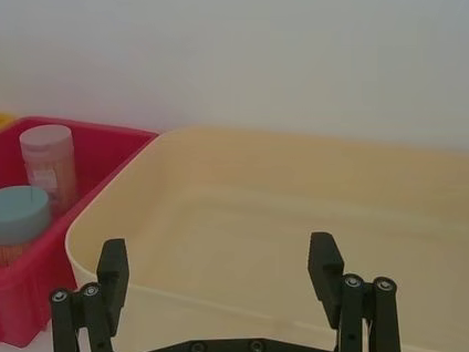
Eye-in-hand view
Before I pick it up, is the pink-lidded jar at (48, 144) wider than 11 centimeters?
no
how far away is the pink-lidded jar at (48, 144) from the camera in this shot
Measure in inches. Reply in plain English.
The camera is separated from the pink-lidded jar at (48, 144) by 16.1 inches.
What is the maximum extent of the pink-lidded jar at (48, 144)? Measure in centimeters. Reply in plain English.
Based on the photo, the length of the pink-lidded jar at (48, 144) is estimated at 9.0 centimeters.
